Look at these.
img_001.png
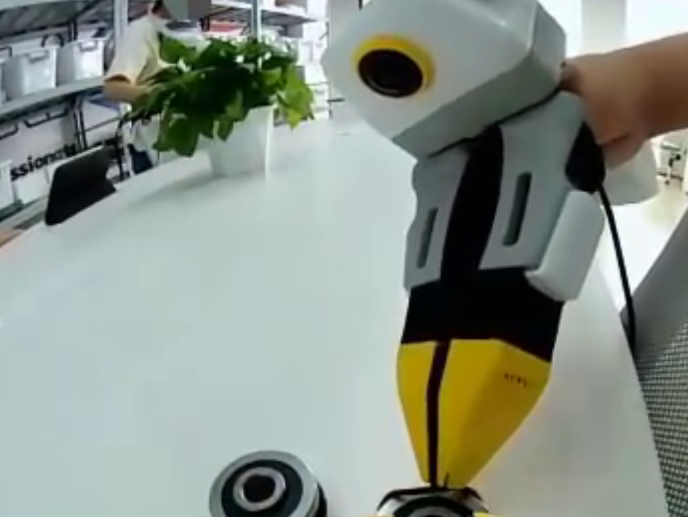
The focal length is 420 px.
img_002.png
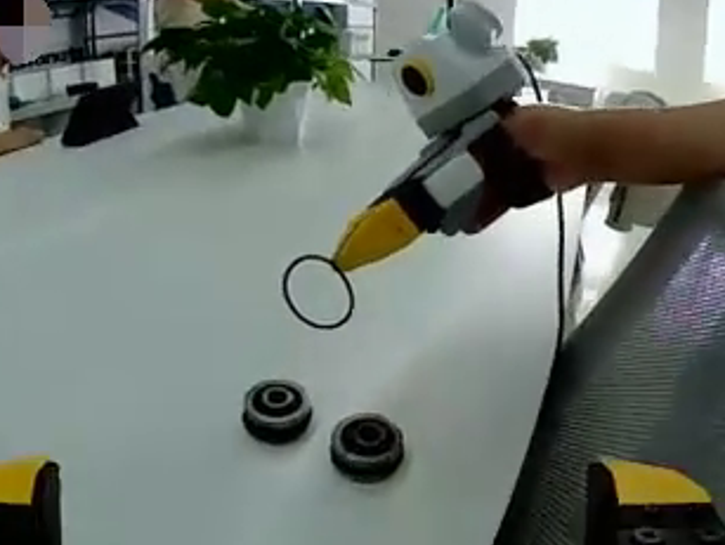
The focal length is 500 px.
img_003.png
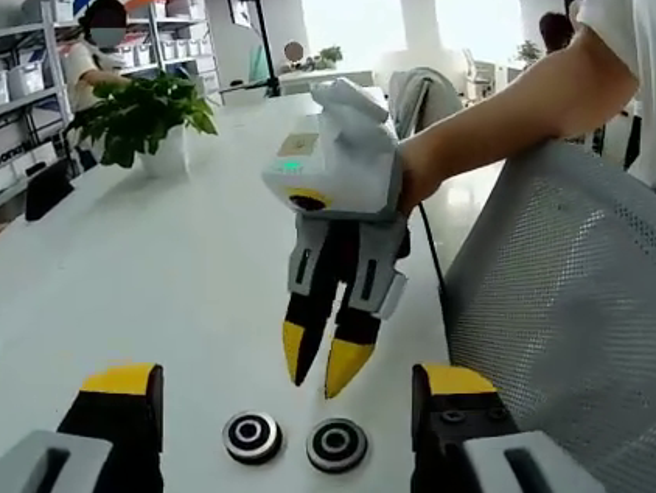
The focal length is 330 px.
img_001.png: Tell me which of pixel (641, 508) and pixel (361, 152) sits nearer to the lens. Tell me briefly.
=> Closer: pixel (641, 508)
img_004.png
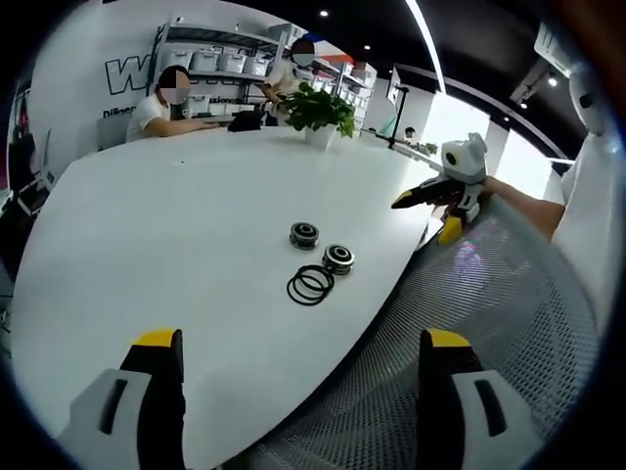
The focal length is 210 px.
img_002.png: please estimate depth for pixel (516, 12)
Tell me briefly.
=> 195.9 inches.
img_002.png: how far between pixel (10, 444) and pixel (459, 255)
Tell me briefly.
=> Around 18.2 inches, point to point.
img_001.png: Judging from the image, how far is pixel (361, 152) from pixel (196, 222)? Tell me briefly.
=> Around 17.4 inches.
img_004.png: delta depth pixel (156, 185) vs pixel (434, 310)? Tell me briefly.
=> About 6.9 inches.
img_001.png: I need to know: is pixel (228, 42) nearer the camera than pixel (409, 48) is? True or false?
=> False.
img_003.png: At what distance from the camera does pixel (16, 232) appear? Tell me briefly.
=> Close to 24.8 inches.
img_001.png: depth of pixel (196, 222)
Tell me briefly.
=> 21.4 inches or so.
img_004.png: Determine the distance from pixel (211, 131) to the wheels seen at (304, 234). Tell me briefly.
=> They're about 38.3 inches apart.
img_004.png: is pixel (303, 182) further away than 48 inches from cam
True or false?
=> False.
